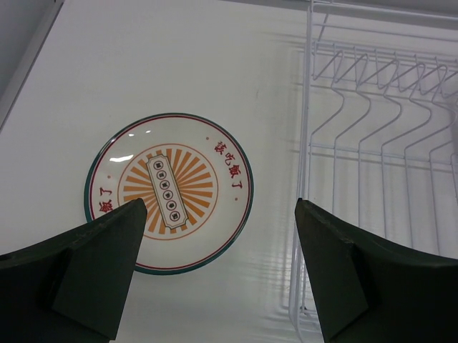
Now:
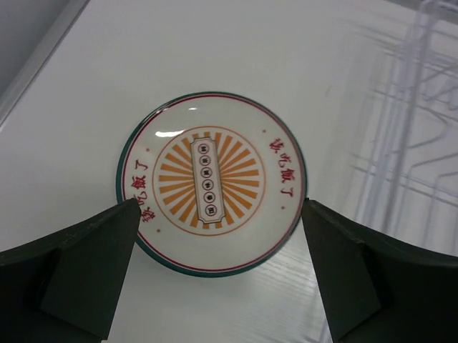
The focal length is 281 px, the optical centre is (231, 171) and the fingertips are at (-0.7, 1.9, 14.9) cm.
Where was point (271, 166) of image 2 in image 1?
[220, 167]
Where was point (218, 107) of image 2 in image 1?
[164, 127]
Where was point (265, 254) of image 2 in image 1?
[227, 241]
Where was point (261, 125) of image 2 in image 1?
[204, 134]
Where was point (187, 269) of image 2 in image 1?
[161, 270]
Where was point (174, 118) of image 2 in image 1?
[128, 143]
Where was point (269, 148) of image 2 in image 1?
[215, 152]
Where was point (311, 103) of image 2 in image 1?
[244, 106]
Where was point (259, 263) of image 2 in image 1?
[223, 250]
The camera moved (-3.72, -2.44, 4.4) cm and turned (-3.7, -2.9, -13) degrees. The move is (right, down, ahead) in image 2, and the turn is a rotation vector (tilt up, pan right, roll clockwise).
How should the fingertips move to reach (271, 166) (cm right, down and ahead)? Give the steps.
In image 1: (220, 167)
Lens distortion: small
With the camera's turn undone = (220, 167) rotated by (3.7, 2.9, 13) degrees = (237, 148)
Parallax in x = 237 - 271 = -34 px
Pixels from centre = 237 - 231 = 6 px
Depth = (focal length · move right - pixels from centre · move ahead) / parallax = (281 · (-3.72) - 6 · 4.4) / (-34) = (-1045.32 - 26.4) / (-34) = -1071.72 / (-34) = 31.5 cm
Right of the camera = (x - centre x) · depth / focal length = (271 - 231) · 31.5 / 281 = 4.5 cm
Down from the camera = (y - centre y) · depth / focal length = (166 - 171) · 31.5 / 281 = -0.6 cm
Offset = (right, down, depth) - fingertips = (4.5, -0.6, 31.5) - (-0.7, 1.9, 14.9) = (5.2, -2.5, 16.6) cm
Would closing now pinch that exact spot? no
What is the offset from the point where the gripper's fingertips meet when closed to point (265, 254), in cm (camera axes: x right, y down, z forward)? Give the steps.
In image 1: (227, 241)
Lens distortion: small
With the camera's turn undone = (227, 241) rotated by (3.7, 2.9, 13) degrees = (228, 221)
Parallax in x = 228 - 265 = -37 px
Pixels from centre = 228 - 231 = -3 px
Depth = (focal length · move right - pixels from centre · move ahead) / parallax = (281 · (-3.72) - (-3) · 4.4) / (-37) = (-1045.32 - (-13.2)) / (-37) = -1032.12 / (-37) = 27.9 cm
Right of the camera = (x - centre x) · depth / focal length = (265 - 231) · 27.9 / 281 = 3.4 cm
Down from the camera = (y - centre y) · depth / focal length = (254 - 171) · 27.9 / 281 = 8.2 cm
Offset = (right, down, depth) - fingertips = (3.4, 8.2, 27.9) - (-0.7, 1.9, 14.9) = (4.1, 6.3, 13.0) cm
Would closing now pinch that exact spot? no
